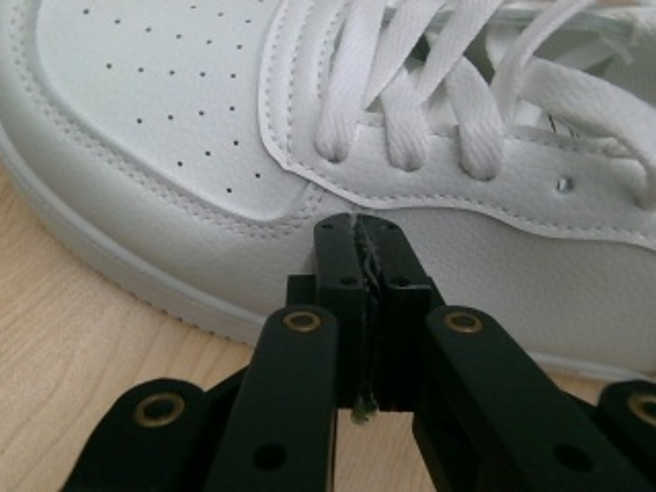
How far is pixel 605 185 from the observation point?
10.4 centimetres

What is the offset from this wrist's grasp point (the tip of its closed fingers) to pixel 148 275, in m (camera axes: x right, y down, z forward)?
(-0.052, 0.000, 0.002)

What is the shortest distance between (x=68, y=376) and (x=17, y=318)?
0.91 inches

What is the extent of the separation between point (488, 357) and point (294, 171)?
0.063 meters

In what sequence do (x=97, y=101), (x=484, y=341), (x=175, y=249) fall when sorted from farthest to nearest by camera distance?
(x=175, y=249) > (x=97, y=101) > (x=484, y=341)

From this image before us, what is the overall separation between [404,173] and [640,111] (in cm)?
5.2

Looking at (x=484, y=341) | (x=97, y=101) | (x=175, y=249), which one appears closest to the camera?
(x=484, y=341)

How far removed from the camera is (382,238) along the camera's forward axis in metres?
0.097

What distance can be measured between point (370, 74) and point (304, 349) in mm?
73

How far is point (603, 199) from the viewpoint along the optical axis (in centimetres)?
10.4

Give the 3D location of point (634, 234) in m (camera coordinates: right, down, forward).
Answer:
(0.079, -0.003, 0.117)

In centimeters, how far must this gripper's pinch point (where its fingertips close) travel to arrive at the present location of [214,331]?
5.3

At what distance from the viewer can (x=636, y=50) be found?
12.2 cm

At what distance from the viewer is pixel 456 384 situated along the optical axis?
0.203 ft

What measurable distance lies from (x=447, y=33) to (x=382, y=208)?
4.7cm

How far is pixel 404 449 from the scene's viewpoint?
15.2 cm

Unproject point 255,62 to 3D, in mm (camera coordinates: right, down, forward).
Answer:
(-18, -45, 108)

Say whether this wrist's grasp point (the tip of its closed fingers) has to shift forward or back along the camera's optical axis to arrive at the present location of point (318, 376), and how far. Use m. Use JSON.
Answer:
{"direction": "back", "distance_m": 0.053}

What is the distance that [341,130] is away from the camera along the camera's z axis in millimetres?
104

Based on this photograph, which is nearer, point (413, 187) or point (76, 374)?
point (413, 187)

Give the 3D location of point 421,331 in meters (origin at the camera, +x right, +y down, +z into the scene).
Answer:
(0.017, 0.015, 0.081)

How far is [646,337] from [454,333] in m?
0.080

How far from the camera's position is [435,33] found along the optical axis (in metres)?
0.118

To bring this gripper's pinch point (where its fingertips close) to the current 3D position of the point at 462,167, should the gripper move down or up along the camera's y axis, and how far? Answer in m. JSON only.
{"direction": "up", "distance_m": 0.026}

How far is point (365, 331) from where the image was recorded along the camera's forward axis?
3.24 inches

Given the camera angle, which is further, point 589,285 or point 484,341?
point 589,285
